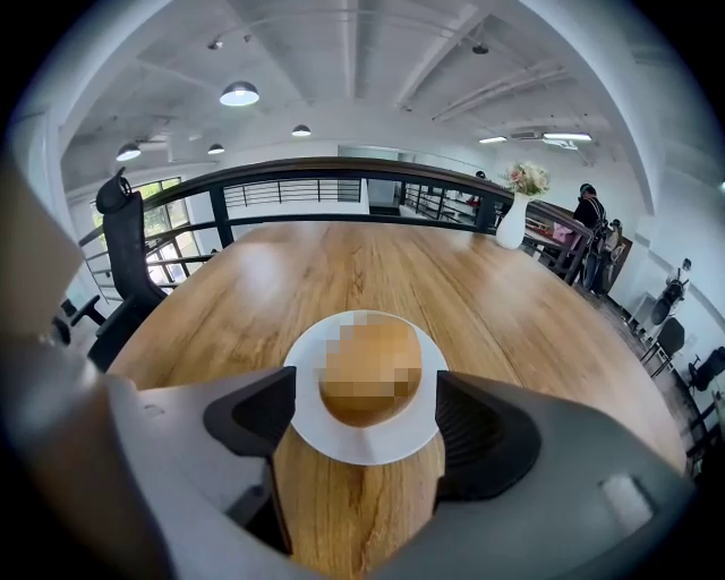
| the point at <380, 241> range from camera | 44.9 cm. |
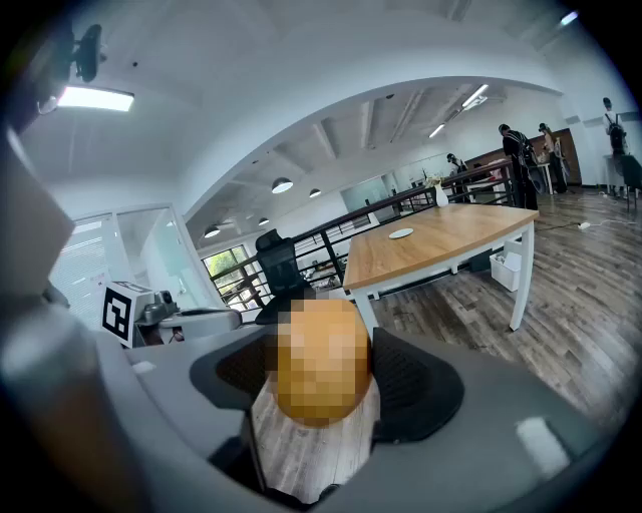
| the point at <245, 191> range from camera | 523.5 cm. |
